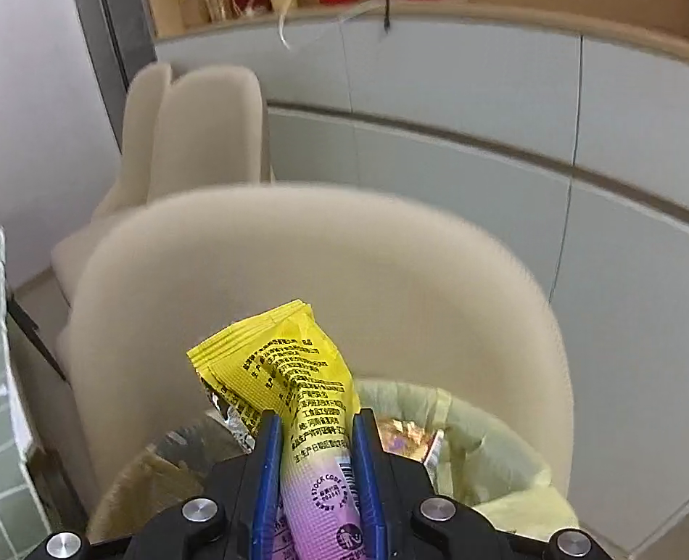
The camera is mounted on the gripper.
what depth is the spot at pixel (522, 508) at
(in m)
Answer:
0.180 meters
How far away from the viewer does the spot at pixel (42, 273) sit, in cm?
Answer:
198.0 centimeters
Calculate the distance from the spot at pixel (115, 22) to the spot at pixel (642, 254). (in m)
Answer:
1.799 meters
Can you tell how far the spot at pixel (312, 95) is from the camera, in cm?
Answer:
84.1 centimeters
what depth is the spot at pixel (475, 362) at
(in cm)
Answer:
23.1 centimeters
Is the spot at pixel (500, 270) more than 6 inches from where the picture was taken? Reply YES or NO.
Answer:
YES
